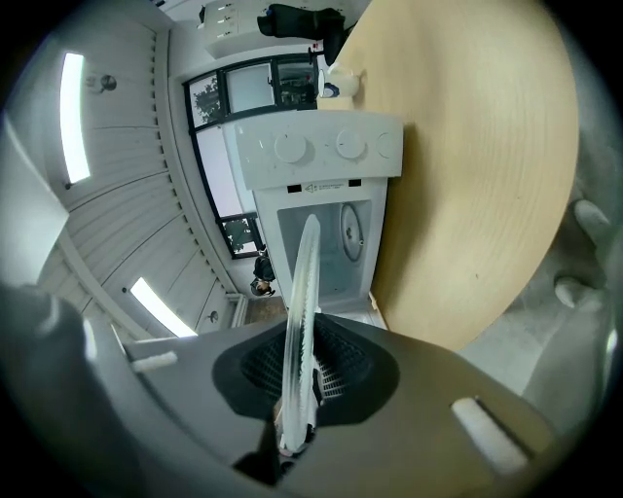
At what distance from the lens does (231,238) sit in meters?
2.690

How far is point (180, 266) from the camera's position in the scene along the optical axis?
69.65 inches

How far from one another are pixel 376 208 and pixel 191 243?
2.807 m

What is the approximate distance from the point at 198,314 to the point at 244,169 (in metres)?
2.819

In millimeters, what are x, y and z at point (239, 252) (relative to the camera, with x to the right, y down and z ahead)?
(-1499, 127, 2883)

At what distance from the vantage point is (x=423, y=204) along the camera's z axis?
18.0 cm

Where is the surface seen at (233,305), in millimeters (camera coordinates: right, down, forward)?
(-1832, 1389, 3047)

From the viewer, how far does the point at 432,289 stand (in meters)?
0.183

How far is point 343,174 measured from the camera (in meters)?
0.197

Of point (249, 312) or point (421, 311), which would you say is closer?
point (421, 311)

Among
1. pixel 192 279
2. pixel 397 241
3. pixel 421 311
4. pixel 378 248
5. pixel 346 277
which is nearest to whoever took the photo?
pixel 421 311

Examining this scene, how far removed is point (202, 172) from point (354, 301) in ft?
9.437

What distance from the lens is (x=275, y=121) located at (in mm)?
147

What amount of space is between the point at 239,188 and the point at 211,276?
5.845 ft

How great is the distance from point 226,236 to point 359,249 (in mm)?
2904

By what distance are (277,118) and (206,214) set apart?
108.93 inches

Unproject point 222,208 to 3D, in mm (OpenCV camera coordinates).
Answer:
(-1606, -678, 2361)

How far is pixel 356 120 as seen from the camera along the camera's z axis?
0.510 ft

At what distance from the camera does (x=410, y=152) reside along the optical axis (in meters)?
0.177

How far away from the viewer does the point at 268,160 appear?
6.83 inches

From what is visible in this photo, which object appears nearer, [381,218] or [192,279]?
[381,218]

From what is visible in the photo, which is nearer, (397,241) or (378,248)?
(397,241)

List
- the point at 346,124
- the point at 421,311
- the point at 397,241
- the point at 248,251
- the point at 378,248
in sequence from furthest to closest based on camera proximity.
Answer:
the point at 248,251, the point at 378,248, the point at 397,241, the point at 421,311, the point at 346,124
